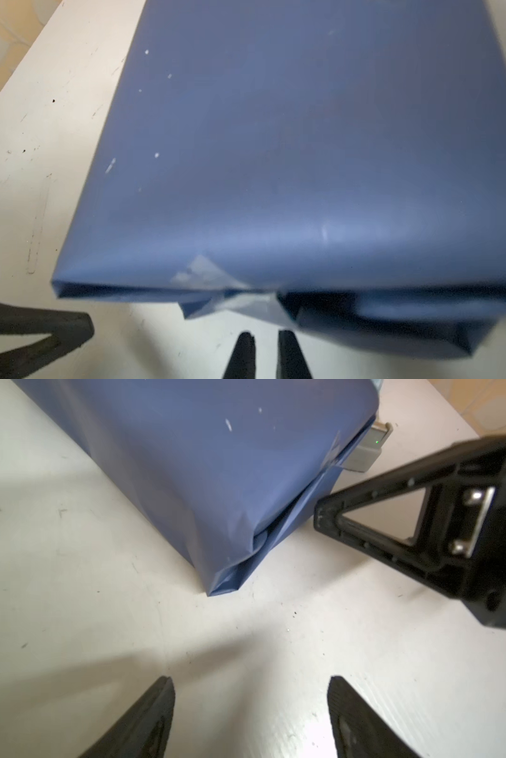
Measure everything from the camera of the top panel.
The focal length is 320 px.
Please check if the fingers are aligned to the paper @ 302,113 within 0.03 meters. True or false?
false
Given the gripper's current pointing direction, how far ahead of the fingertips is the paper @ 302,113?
The paper @ 302,113 is 1.2 centimeters ahead.
